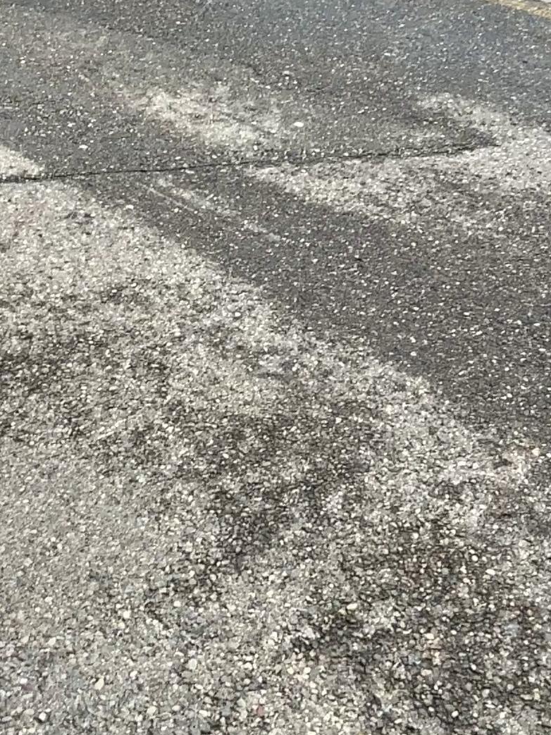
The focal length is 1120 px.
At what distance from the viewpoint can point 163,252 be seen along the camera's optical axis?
10.1ft

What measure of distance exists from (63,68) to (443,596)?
2.74 m

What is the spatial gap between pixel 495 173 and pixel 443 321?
0.97 meters

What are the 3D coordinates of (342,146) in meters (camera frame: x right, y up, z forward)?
(0.23, 0.74, 3.77)

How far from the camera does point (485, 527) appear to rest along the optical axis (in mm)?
2314

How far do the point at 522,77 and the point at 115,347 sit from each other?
2451mm

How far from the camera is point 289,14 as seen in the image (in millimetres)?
4855

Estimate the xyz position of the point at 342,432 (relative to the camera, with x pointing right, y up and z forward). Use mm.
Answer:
(150, -144, 2523)

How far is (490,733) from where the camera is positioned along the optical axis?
191cm

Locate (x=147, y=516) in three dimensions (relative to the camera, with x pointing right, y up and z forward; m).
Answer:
(-0.26, -0.30, 2.26)

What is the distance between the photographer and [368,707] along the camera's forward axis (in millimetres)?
1931

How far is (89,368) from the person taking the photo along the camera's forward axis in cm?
263

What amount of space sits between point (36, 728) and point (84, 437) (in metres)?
0.74

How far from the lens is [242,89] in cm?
412

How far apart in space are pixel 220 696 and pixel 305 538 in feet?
1.38

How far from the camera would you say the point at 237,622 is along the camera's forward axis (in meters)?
2.06

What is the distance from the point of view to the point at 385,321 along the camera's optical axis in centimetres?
290
